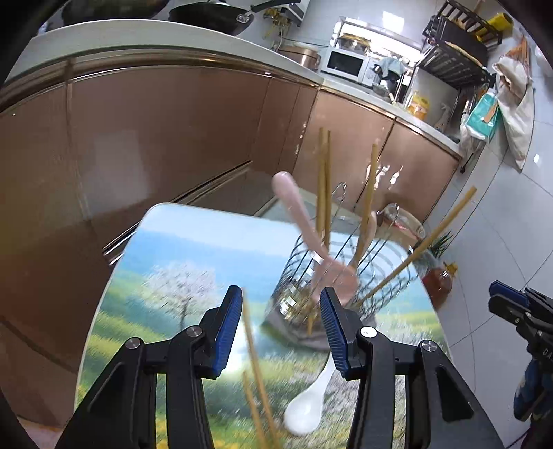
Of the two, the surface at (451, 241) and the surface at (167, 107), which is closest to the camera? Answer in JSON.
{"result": "surface at (167, 107)"}
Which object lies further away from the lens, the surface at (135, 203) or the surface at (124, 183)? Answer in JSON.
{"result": "surface at (135, 203)"}
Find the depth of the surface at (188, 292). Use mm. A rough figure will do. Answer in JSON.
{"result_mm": 265}
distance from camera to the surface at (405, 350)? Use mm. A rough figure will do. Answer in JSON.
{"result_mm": 65}
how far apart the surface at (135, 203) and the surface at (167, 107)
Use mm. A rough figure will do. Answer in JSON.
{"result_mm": 192}
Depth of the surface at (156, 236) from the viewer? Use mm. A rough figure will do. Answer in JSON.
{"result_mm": 316}
